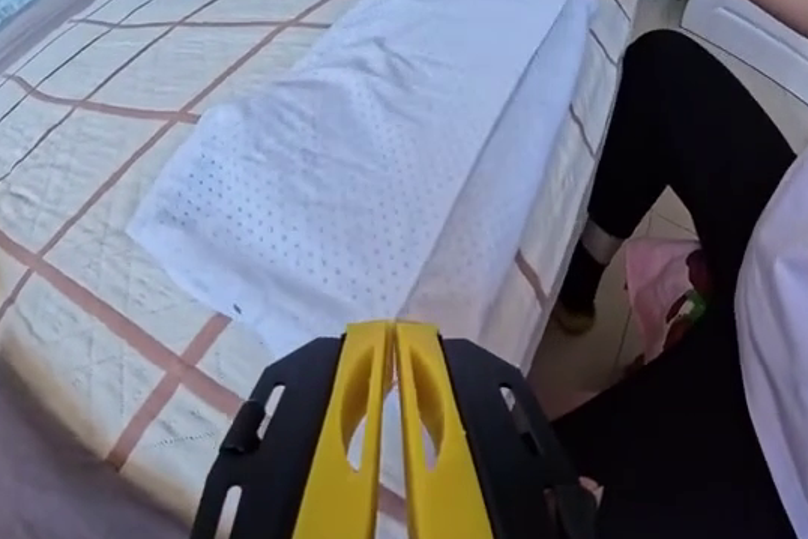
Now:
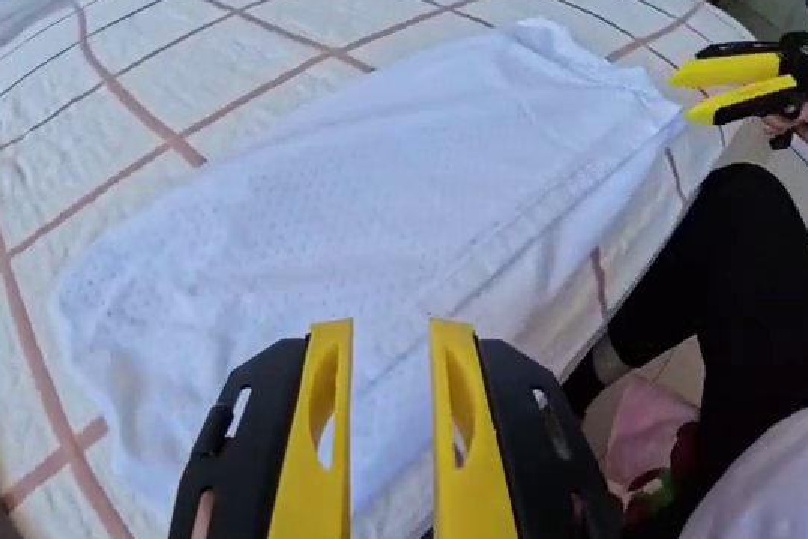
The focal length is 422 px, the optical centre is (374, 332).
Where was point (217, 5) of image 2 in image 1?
[154, 26]
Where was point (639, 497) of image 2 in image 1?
[677, 321]
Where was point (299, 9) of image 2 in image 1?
[236, 6]
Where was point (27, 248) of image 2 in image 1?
[59, 241]
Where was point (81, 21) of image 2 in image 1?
[20, 82]
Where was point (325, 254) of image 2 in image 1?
[369, 130]
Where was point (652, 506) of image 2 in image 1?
[692, 319]
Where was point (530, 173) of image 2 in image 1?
[495, 51]
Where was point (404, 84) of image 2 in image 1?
[368, 20]
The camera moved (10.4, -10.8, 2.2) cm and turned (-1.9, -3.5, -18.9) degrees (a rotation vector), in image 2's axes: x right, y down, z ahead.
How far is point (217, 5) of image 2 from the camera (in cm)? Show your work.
Same point in image 1: (154, 26)
Lens distortion: too large to triangulate
Depth by eye ≈ 52.9 cm
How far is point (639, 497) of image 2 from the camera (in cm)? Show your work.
Same point in image 1: (677, 321)
Lens distortion: too large to triangulate
Depth by eye ≈ 48.4 cm
